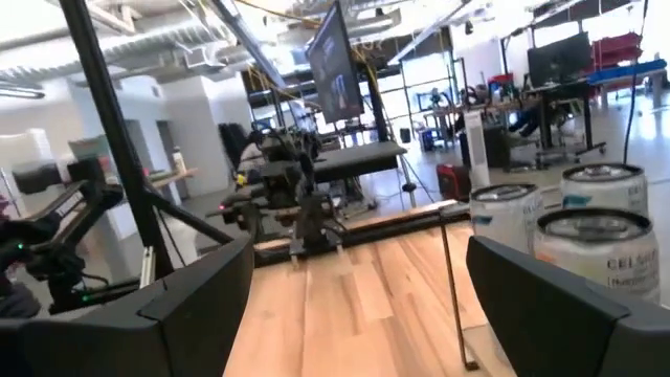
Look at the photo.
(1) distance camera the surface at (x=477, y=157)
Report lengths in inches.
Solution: 144.5 in
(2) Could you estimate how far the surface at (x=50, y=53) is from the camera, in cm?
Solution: 393.2 cm
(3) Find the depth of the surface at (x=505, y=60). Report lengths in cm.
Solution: 489.3 cm
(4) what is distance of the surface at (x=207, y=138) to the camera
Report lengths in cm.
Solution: 541.0 cm
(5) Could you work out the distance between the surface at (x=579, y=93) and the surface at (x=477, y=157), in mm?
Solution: 1528 mm
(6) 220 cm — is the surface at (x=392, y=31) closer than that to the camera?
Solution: No
